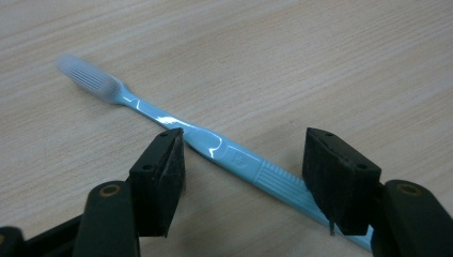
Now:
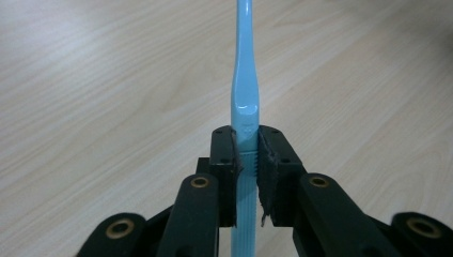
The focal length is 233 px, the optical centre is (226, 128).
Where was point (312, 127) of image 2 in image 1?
[389, 37]
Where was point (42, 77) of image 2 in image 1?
out of view
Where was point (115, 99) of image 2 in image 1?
out of view
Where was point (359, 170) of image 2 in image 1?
[444, 115]
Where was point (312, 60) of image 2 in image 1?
out of view
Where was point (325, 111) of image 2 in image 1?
[416, 20]
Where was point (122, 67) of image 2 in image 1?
out of view
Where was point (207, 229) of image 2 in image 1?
on the gripper
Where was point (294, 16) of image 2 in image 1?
out of view
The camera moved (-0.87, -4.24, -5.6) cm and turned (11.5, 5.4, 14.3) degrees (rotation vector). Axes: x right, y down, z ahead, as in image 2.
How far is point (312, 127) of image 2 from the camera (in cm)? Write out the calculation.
Match in image 1: (389, 37)
Lens distortion: small
Corrected for the turn = (389, 37) rotated by (-11.5, -5.4, -14.3) degrees = (331, 61)
Parallax in y = 61 - 127 = -66 px
Pixels from centre = 61 - 128 = -67 px
Depth = (focal length * move down - pixels from centre * move ahead) / parallax = (233 * (-4.24) - (-67) * (-5.6)) / (-66) = (-987.92 - 375.2) / (-66) = -1363.12 / (-66) = 20.7 cm
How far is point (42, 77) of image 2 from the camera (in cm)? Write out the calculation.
Match in image 1: out of view, so can't triangulate
Estimated depth ~ 21.2 cm
